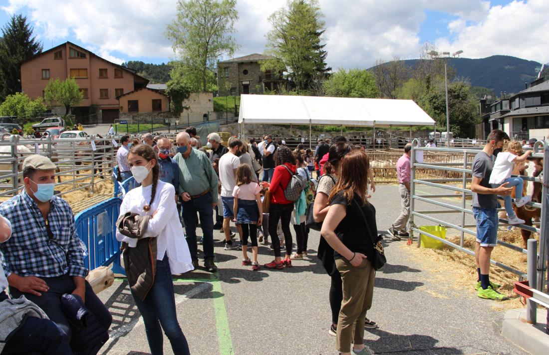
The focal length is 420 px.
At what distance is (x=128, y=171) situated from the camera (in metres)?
9.02

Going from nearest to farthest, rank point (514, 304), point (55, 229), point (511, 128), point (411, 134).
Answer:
point (55, 229) → point (514, 304) → point (411, 134) → point (511, 128)

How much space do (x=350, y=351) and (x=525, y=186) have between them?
15.9ft

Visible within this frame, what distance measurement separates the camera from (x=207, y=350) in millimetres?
3900

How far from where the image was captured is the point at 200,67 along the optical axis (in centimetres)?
5878

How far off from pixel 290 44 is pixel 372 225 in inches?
2359

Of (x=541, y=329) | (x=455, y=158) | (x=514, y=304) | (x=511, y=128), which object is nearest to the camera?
(x=541, y=329)

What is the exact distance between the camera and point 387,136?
39156 mm

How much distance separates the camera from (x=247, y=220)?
6.24 metres

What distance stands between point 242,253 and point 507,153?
4.06m

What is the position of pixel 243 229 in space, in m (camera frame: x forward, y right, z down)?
(6.36, -0.46, 0.78)

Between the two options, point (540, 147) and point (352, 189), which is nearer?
point (352, 189)

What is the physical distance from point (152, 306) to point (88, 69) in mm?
65364

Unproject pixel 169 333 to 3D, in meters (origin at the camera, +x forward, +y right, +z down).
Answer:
(3.08, -0.76, 1.14)

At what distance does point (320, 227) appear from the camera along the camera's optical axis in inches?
169

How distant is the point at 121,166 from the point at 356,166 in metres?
7.17

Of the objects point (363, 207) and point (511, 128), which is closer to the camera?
point (363, 207)

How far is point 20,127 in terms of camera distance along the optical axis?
44.3 meters

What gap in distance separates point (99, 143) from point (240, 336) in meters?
17.0

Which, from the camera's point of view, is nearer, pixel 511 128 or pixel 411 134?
pixel 411 134

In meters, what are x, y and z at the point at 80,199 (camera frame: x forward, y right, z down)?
(12.39, -5.69, 0.64)

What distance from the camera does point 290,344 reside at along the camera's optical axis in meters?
4.00

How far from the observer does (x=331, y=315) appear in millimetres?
4613
